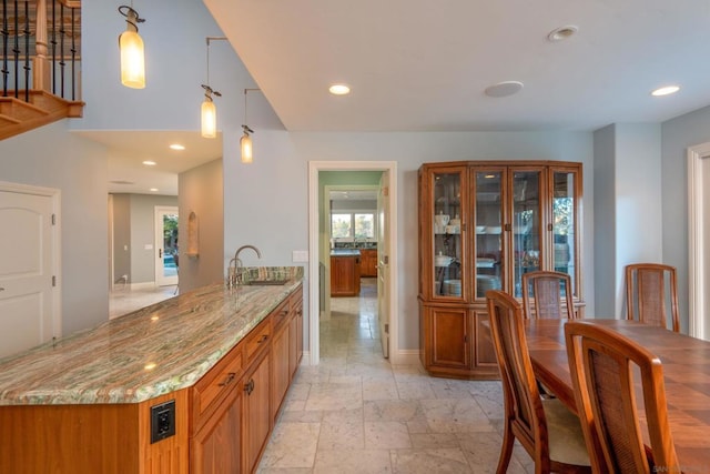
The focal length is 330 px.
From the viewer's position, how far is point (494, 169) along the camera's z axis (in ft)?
9.67

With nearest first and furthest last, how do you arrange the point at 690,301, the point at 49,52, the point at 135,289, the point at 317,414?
the point at 317,414 → the point at 690,301 → the point at 49,52 → the point at 135,289

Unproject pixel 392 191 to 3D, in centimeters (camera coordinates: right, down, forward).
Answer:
(38, -46, 331)

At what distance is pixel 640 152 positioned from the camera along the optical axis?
10.1 ft

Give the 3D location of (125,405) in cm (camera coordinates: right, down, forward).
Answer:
(-65, 48, 92)

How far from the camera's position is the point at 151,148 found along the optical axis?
3.91 meters

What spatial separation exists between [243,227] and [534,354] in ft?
8.88

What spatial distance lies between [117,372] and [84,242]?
347cm

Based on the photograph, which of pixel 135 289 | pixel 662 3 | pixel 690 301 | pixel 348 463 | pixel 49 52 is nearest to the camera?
pixel 662 3

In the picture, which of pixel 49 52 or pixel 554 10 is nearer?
pixel 554 10

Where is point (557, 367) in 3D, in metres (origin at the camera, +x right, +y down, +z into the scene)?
(0.92, 0.59, 1.48)

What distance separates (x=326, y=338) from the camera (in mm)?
4180

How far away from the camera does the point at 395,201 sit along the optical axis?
10.9 feet

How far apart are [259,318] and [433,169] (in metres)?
2.07

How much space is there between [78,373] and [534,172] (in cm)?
334

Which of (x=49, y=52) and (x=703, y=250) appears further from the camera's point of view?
(x=49, y=52)

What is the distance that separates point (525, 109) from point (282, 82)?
6.46ft

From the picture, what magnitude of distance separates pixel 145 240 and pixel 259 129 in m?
6.70

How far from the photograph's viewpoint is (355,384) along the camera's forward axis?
2.89m

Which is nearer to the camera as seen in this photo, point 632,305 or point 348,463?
point 348,463

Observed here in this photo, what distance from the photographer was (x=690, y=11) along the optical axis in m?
1.53

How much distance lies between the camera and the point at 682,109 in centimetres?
275

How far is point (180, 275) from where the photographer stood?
5492 millimetres
